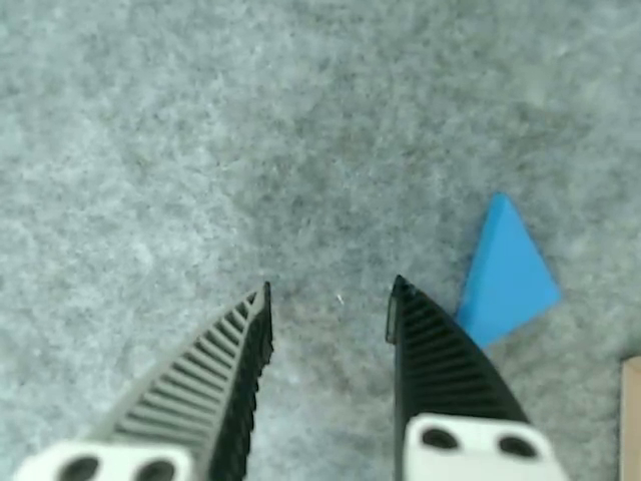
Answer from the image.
In terms of distance to the camera, which is greater: pixel (205, 356) or the light blue triangle located at (506, 276)?
The light blue triangle located at (506, 276)
Roughly how far is the light blue triangle located at (506, 276) from pixel (121, 137) in the actual scene? Use cm.
10 centimetres
I need to know which of pixel (346, 450) and pixel (458, 338) is farther from the camera.
Pixel (346, 450)
